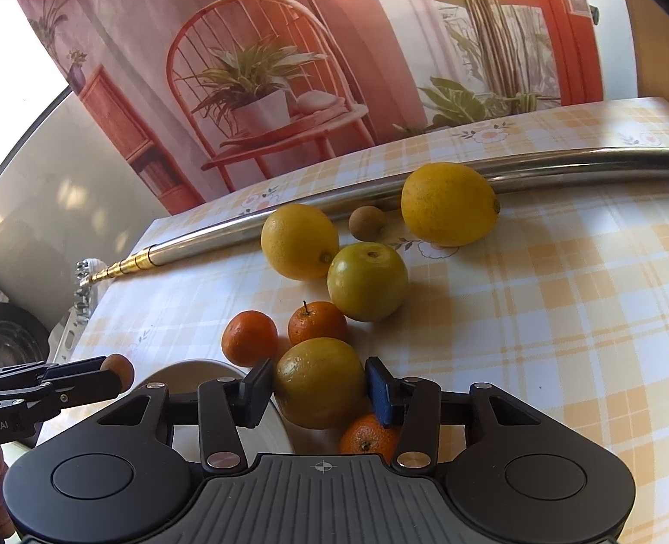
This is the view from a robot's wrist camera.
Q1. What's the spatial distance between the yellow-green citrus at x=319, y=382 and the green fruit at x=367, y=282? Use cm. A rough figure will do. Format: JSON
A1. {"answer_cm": 7}

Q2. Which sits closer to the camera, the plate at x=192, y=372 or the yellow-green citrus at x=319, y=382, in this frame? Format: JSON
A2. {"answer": "yellow-green citrus"}

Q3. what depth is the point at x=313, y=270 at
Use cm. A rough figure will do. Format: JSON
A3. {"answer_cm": 22}

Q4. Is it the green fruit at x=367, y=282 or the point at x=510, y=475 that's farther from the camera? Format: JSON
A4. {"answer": "green fruit at x=367, y=282"}

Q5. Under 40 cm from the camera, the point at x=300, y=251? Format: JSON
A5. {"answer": true}

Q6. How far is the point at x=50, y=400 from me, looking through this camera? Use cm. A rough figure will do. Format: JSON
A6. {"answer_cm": 12}

